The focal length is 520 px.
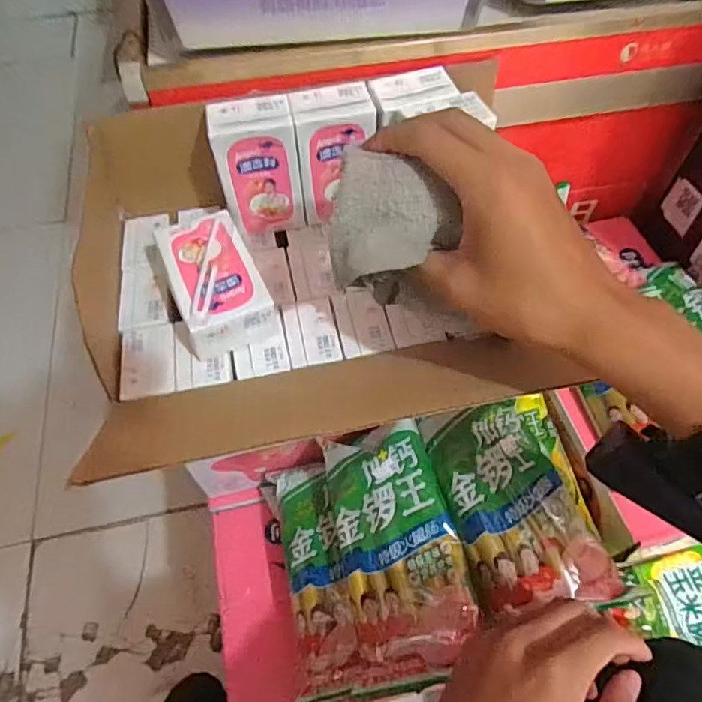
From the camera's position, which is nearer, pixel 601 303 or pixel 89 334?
pixel 601 303

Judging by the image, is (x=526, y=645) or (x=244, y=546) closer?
(x=526, y=645)

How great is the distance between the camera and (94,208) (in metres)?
0.364

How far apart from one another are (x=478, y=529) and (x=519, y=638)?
13.3 cm

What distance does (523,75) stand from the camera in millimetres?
456

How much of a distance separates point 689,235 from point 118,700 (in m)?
0.981

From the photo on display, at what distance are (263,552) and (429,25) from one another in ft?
1.680

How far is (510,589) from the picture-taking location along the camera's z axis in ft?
1.288

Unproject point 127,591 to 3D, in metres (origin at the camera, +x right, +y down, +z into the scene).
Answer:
(-0.368, 0.395, 0.854)

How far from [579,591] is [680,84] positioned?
471mm

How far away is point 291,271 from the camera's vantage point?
45.7 centimetres

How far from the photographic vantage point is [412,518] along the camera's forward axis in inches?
16.44

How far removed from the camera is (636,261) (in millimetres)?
602

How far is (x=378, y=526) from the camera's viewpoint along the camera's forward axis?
425 millimetres

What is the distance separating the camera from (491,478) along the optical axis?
415 mm

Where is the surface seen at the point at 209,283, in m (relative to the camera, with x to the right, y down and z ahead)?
(-0.106, -0.051, 0.390)

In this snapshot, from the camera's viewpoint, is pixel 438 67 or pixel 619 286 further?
pixel 438 67

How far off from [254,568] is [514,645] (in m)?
0.323

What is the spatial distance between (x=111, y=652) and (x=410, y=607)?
642 millimetres

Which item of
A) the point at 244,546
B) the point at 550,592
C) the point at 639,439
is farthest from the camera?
the point at 244,546

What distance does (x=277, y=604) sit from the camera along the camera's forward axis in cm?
52.5

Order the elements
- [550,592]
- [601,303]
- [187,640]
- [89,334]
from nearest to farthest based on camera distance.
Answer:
[601,303]
[89,334]
[550,592]
[187,640]

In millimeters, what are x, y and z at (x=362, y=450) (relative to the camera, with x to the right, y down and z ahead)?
(10, 85, 444)
